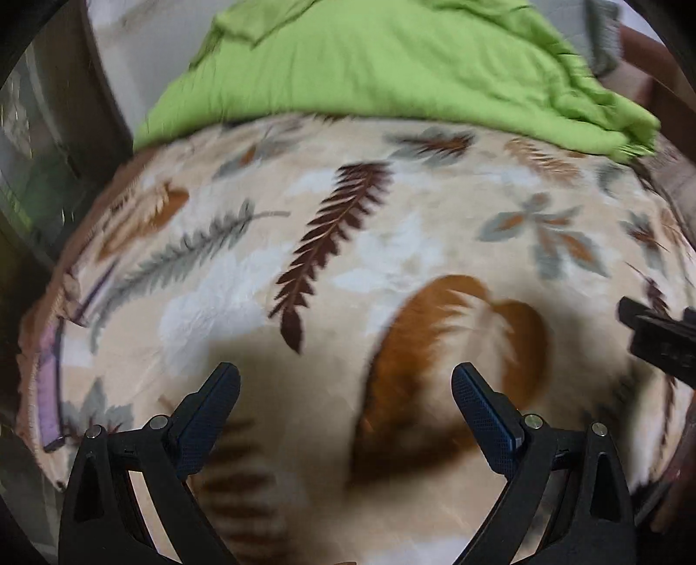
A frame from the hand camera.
### Give the depth of the point at x=548, y=329 relative to the camera. In m, please.
0.147 meters

### Please estimate how far the leaf-print blanket at x=392, y=244 lies from the point at x=329, y=264. In m, please.
0.053 meters

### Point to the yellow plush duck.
This image doesn't seem to have a yellow plush duck in it.

### Do you have the green quilt in sight?
Yes

